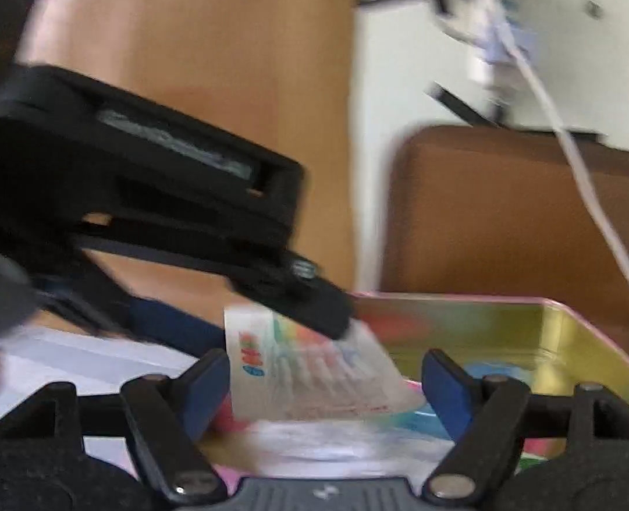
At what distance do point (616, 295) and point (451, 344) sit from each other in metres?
0.225

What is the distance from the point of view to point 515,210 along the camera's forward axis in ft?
1.410

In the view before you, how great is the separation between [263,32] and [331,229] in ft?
0.797

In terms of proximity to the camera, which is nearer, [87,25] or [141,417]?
[141,417]

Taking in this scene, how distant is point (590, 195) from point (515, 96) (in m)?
0.160

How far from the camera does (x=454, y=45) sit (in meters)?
0.431

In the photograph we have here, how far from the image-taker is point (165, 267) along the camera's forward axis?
0.526 meters

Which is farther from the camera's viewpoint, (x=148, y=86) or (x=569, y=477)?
(x=148, y=86)

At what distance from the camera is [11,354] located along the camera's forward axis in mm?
382

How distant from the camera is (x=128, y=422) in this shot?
7.6 centimetres

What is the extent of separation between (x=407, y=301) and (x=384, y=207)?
0.106 metres

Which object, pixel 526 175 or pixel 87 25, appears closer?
pixel 526 175

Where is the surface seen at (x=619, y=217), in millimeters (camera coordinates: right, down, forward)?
(353, -44, 411)

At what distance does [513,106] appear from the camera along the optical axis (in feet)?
1.418

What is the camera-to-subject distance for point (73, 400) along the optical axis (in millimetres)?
77

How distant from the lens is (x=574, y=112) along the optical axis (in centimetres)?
42.2

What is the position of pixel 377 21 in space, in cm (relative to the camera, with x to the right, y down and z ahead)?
(7.0, -26.6, 44.0)

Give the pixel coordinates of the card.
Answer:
(311, 371)
